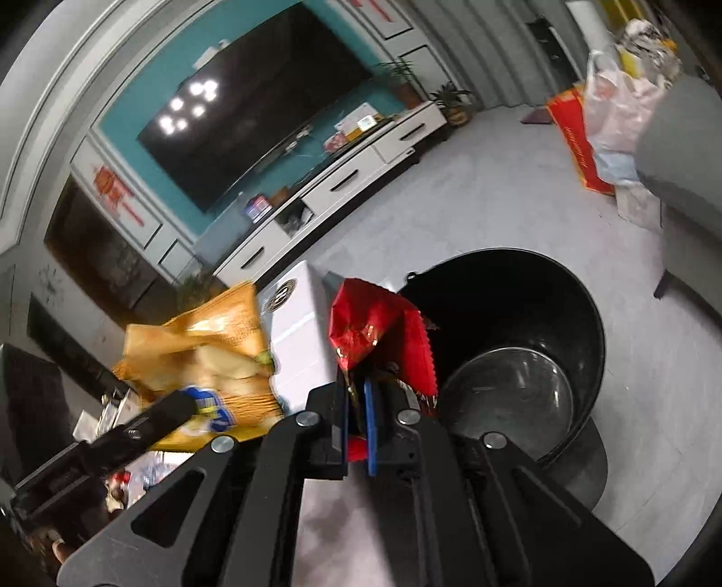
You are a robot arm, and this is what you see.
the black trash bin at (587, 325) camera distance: 16.4cm.
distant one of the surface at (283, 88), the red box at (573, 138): The surface at (283, 88).
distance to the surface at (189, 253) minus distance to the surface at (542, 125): 84.7cm.
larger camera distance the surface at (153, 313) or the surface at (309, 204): The surface at (153, 313).
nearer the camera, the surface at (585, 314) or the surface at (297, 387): The surface at (585, 314).
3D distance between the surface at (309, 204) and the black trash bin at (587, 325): 183.9cm.
